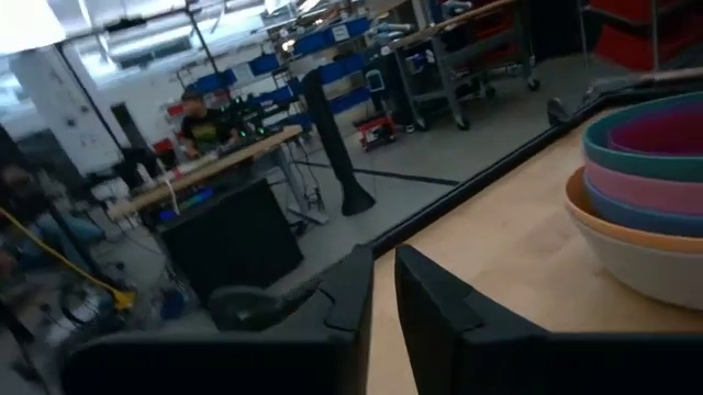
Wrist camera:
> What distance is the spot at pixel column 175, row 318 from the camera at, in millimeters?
2079 millimeters
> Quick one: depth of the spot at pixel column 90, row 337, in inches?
83.2 inches
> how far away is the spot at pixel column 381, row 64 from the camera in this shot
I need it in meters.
4.002 meters
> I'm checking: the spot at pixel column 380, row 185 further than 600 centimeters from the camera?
no
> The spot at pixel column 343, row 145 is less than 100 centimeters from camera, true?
no
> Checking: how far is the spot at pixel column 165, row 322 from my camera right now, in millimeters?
2074 millimeters
